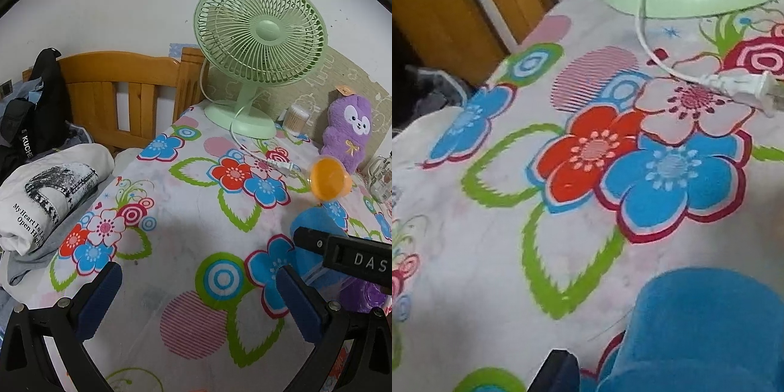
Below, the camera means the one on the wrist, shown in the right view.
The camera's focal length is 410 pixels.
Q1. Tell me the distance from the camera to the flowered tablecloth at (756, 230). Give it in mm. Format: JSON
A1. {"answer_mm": 168}

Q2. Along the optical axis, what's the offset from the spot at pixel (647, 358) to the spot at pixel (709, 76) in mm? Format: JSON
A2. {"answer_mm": 115}

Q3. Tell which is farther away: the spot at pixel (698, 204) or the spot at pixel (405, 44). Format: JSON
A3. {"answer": "spot at pixel (405, 44)"}

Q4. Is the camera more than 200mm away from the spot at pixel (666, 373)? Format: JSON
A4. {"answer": false}

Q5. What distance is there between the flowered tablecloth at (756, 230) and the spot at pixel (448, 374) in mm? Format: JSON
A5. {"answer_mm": 164}

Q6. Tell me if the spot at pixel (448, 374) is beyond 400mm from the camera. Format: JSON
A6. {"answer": false}

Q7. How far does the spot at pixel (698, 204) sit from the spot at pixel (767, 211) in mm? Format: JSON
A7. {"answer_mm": 32}

